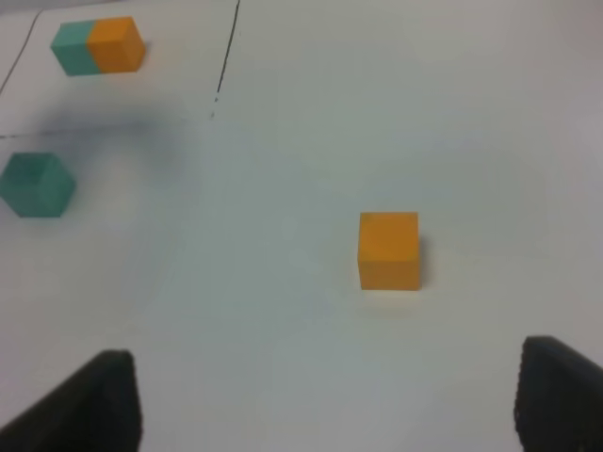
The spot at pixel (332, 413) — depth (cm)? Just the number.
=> 35.1
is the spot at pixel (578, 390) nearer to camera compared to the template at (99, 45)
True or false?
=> true
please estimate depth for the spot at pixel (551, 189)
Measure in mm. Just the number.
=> 435
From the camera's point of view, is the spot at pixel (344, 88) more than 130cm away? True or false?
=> false
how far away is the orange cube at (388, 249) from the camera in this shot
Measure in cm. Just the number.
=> 37.8
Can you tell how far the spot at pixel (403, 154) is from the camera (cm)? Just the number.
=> 47.8
